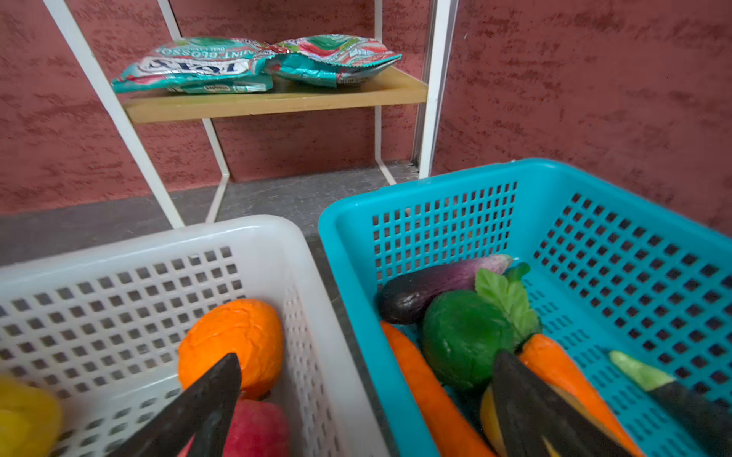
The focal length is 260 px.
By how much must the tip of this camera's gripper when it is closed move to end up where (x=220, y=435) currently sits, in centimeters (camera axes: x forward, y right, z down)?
(-1.0, -4.5, 1.5)

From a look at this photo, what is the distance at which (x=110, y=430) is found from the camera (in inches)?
7.07

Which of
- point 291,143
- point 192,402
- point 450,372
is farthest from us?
point 291,143

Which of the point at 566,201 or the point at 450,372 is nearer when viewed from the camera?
the point at 450,372

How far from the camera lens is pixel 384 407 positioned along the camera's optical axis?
101 millimetres

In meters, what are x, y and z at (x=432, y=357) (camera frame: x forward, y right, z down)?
(0.184, 0.051, 0.091)

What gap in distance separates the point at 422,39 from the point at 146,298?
1.658ft

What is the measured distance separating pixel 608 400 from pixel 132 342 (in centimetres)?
35.5

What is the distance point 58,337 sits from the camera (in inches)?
6.68

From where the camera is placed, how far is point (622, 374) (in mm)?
204

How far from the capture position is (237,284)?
20.4cm

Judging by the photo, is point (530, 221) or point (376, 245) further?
point (530, 221)

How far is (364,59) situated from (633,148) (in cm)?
24.6

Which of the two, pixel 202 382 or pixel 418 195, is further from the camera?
pixel 418 195

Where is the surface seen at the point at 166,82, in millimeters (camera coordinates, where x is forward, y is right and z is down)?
(225, -171, -114)

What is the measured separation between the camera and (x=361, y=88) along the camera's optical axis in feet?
0.847

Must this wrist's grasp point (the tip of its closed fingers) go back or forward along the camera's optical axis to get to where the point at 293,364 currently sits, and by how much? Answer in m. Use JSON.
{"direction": "forward", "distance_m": 0.067}

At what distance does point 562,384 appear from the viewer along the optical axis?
17.0cm

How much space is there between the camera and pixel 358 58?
221 millimetres

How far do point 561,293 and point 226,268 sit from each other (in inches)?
12.41

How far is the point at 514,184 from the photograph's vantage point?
26.7cm

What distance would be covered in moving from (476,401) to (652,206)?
200 millimetres

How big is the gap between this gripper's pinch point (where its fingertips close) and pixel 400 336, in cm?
12.5

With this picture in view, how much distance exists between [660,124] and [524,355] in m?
0.205

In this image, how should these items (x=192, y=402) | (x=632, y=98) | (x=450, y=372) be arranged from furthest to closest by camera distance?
(x=632, y=98) → (x=450, y=372) → (x=192, y=402)

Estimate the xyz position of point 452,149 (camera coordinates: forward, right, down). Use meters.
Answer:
(0.477, 0.169, -0.127)

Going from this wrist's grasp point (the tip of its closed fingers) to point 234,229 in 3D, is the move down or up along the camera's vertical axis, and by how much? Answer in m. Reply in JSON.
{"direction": "up", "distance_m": 0.046}
